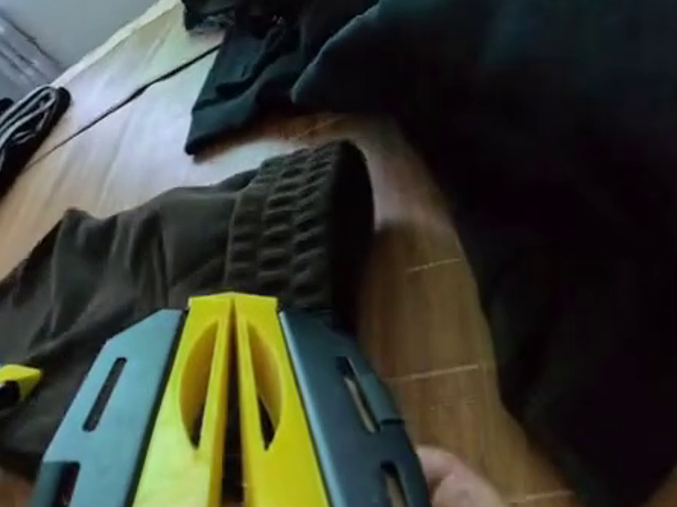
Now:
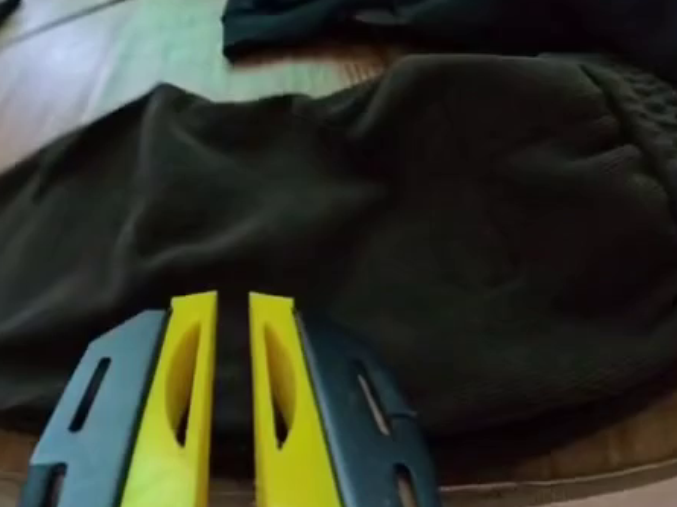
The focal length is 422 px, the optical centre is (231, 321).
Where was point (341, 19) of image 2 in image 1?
[272, 96]
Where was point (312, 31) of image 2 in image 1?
[252, 114]
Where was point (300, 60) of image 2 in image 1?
[251, 142]
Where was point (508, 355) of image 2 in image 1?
hidden
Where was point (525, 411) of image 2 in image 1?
out of view
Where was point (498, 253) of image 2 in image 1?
hidden
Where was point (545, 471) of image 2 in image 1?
out of view
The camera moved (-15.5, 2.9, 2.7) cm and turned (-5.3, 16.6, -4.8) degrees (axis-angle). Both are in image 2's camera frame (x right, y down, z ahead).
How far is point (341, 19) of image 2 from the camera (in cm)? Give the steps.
Match in image 1: (272, 96)
Lens distortion: too large to triangulate
Estimated depth ≈ 34.2 cm
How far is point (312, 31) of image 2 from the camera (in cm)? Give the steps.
Match in image 1: (252, 114)
Lens distortion: too large to triangulate
Estimated depth ≈ 35.7 cm
